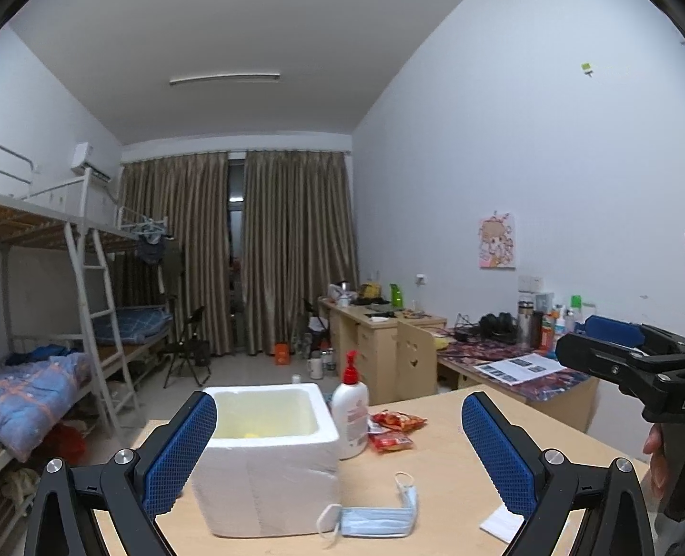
Input: Let me know the depth of the point at column 347, row 101. (in feet) Just the number.
Output: 10.1
Input: At what distance from the camera does the point at column 361, row 170 appear, in feet? Just the number.
Output: 11.8
Input: what depth is the point at column 291, row 309 at
(in feet) Just the number.
Output: 12.0
Input: how far away is the point at column 322, row 346 from the camera in this shot
(in feet) Just the number.
Output: 10.2
Input: Does the point at column 232, row 310 appear closer to the camera than the point at column 579, row 292 in this picture?
Output: no
Input: The point at column 232, row 310 to the point at column 361, row 170, how far, in feet? Just the number.
Output: 8.1
Input: Please determine how far apart the point at column 347, row 101 and the point at column 579, row 292 are. (in feet) Just the number.
Output: 10.4
Input: Determine whether the point at column 392, row 259 is located at a distance greater than 20 ft from the camera.
Output: no
